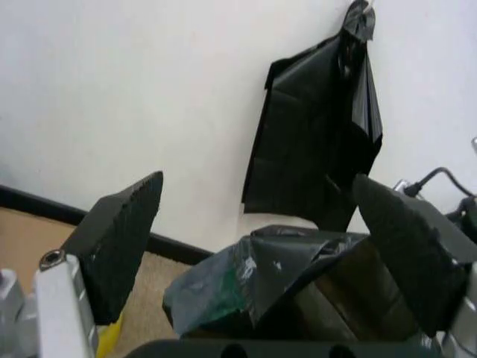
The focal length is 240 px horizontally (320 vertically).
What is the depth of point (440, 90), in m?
0.574
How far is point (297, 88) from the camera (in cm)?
52.6
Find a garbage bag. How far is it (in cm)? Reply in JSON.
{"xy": [318, 137], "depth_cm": 57.0}
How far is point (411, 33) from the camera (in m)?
0.530
